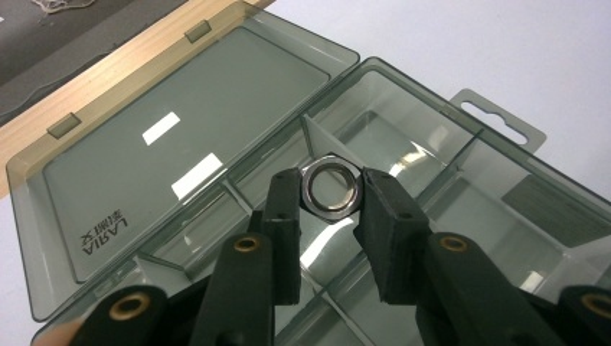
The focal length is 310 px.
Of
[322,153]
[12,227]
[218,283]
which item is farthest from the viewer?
[12,227]

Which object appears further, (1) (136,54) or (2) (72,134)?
(1) (136,54)

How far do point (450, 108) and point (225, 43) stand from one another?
0.169 metres

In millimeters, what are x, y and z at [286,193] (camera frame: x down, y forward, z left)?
(6, 86, 5)

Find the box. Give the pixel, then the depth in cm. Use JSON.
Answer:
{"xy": [216, 130], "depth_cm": 20.1}

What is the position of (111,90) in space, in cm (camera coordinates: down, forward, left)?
(-6.0, 22.3, 13.9)

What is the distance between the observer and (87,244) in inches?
6.58

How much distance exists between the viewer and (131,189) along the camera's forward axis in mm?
190

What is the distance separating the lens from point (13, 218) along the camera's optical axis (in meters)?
0.199

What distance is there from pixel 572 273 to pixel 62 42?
186.4 cm

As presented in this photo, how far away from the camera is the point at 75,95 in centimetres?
27.5

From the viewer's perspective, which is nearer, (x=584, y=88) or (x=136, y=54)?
(x=584, y=88)

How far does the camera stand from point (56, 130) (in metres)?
0.216

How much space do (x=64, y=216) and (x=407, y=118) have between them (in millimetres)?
206

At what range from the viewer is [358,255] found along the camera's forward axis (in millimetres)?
150

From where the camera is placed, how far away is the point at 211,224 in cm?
17.5

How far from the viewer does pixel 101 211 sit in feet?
0.602

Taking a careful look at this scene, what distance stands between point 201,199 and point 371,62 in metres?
0.108
